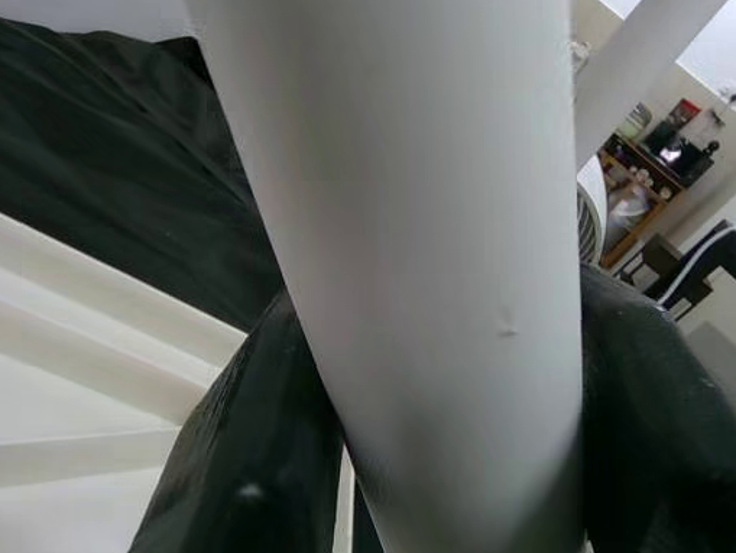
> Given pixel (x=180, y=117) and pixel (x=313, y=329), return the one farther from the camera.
Between pixel (x=180, y=117) and pixel (x=313, y=329), the one lying at greater depth is pixel (x=180, y=117).
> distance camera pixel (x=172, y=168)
The camera depth at pixel (x=172, y=168) is 42.3 cm.
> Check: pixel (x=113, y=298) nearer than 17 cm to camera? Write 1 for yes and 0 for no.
0
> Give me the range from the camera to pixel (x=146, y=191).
The camera depth at pixel (x=146, y=191) is 38.8 cm.
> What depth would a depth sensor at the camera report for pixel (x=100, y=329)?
Measured from the camera, pixel (x=100, y=329) is 28.0 cm away.
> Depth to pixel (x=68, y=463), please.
The camera sees pixel (x=68, y=463) at a depth of 23.2 cm.
